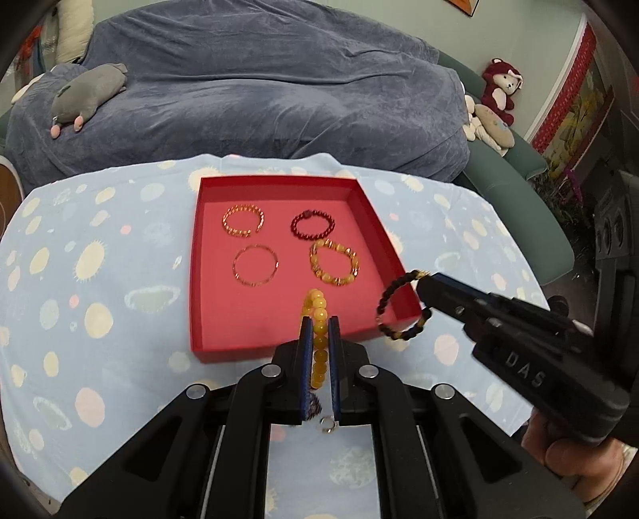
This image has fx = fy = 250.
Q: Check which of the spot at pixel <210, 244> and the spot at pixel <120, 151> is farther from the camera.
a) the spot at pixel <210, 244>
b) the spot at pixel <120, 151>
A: b)
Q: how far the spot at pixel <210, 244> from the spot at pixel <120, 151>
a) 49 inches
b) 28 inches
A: b)
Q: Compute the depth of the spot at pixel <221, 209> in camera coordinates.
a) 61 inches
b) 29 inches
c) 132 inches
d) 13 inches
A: d)
